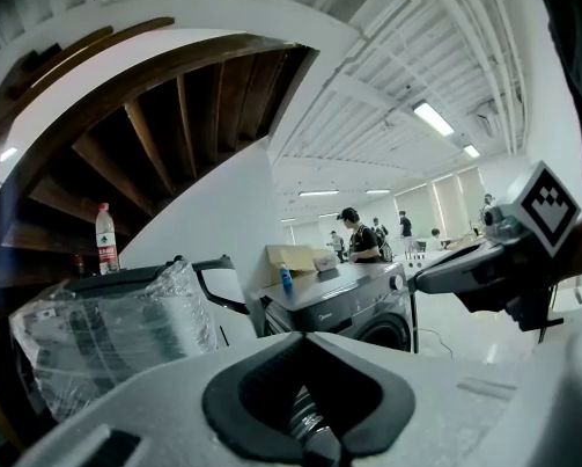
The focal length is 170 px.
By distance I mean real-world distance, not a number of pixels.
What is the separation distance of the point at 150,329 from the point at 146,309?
0.05 meters

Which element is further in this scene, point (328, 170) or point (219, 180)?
point (328, 170)

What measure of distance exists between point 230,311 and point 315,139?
2603mm

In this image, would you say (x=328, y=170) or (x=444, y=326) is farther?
(x=328, y=170)

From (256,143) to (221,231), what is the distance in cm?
120.0

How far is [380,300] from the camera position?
0.62 metres

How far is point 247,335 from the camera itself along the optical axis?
121.0cm

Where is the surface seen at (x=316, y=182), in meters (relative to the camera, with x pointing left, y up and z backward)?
(-0.638, 1.309, -4.371)

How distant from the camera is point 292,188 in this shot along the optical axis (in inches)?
177.63

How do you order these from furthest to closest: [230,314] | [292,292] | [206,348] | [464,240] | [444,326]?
[464,240], [444,326], [230,314], [292,292], [206,348]

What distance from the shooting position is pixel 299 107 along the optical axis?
1.56m

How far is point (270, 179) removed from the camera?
2.14 meters

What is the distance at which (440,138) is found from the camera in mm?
2328

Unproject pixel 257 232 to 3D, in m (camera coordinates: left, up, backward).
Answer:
(0.378, 0.015, -1.960)

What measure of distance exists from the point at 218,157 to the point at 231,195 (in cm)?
44.7

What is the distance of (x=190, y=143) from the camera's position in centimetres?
119.7

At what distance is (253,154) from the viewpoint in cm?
206.6

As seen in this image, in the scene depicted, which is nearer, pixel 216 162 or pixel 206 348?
pixel 206 348

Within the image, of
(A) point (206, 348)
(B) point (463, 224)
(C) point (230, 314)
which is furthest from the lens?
(B) point (463, 224)

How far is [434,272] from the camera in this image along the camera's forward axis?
0.14 m

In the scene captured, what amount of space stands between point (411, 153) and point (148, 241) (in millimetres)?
4832

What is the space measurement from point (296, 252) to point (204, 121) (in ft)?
4.29

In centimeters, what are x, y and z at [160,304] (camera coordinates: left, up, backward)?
(35.3, -18.2, -38.9)
